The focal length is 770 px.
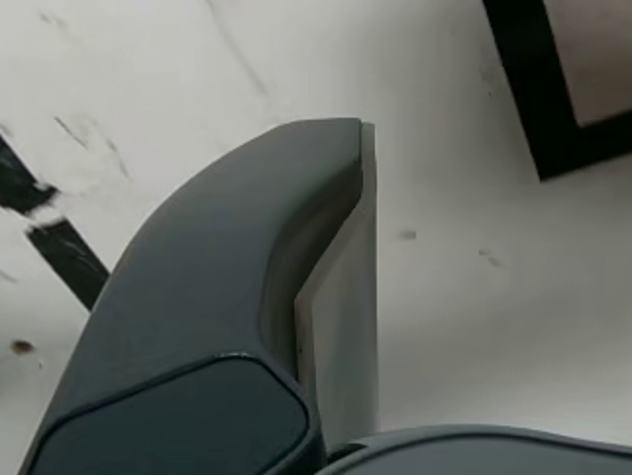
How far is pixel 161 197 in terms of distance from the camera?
0.925 feet

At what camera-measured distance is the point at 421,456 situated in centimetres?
6.3

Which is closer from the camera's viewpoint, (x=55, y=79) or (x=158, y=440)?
(x=158, y=440)

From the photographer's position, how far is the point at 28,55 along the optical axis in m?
0.249

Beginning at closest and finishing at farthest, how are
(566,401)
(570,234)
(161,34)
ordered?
(161,34), (570,234), (566,401)

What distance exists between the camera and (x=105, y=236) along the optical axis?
29.4cm

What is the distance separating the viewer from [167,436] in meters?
0.070

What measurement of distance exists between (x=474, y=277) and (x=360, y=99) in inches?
3.62

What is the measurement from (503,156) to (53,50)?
6.09 inches

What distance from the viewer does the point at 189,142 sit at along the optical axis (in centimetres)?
26.7

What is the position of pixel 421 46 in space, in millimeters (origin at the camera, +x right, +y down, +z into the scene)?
(34, -61, 243)

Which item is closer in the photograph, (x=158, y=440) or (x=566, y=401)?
(x=158, y=440)

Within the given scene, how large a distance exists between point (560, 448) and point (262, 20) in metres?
0.201

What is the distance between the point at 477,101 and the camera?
0.835 ft

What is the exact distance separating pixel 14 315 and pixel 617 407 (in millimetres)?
269

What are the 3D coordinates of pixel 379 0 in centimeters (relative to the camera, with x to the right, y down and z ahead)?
(2.0, -7.3, 23.4)

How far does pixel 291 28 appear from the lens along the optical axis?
24.1cm

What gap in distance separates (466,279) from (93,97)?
15.5cm

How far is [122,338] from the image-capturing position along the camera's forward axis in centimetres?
8.1

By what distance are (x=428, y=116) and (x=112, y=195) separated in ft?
0.385

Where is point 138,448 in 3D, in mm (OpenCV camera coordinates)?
(-16, 19, 70)

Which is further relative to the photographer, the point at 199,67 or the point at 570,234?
the point at 570,234

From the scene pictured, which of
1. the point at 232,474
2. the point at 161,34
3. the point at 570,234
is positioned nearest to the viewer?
the point at 232,474
